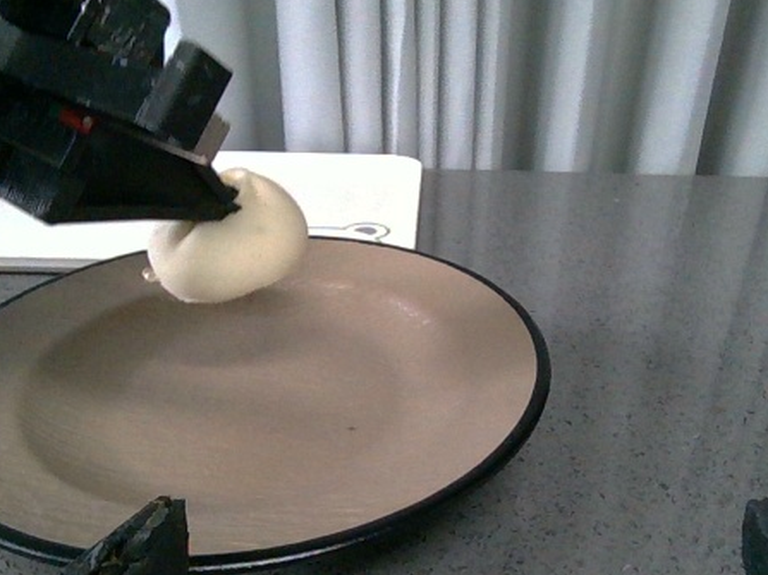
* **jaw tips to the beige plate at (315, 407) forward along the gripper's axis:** 5.9 inches
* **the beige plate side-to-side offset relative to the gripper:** 1.6 inches left
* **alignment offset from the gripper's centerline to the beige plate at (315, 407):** 1.6 inches left; 3.2 inches down
